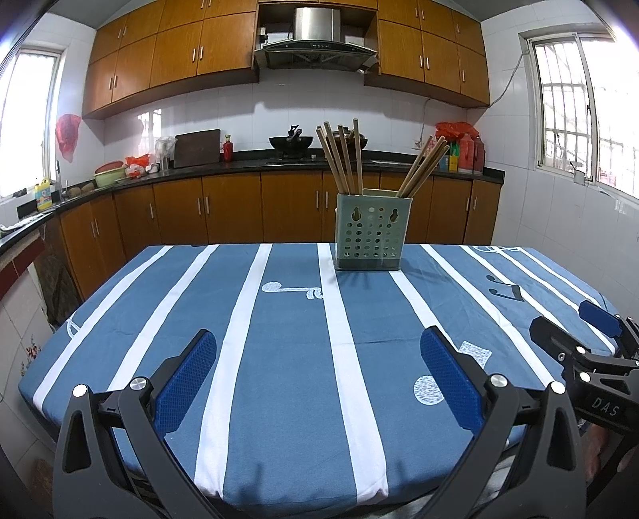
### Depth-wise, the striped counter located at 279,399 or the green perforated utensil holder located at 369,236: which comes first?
striped counter

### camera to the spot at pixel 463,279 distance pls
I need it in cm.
43.8

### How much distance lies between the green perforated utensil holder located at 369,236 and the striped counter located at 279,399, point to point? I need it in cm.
31.9

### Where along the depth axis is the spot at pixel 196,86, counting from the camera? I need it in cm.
145.9

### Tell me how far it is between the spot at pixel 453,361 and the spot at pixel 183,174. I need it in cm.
168.9

